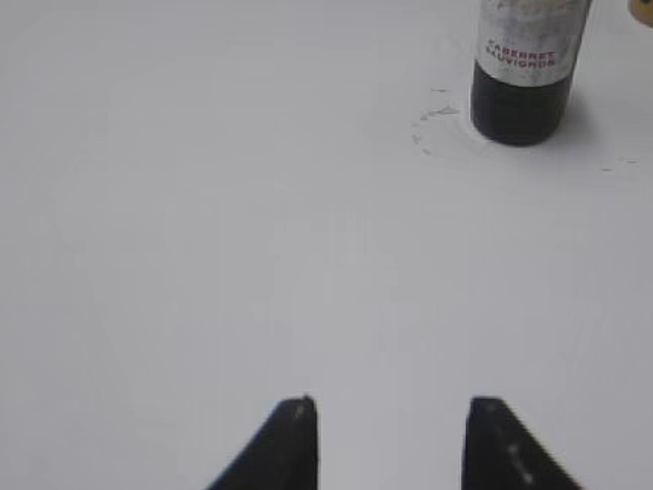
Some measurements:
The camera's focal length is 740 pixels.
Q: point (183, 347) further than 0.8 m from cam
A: No.
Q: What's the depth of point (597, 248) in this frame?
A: About 0.397 m.
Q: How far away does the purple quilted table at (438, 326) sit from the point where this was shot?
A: Purple quilted table not found.
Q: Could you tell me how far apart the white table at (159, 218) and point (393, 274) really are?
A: About 0.139 m.
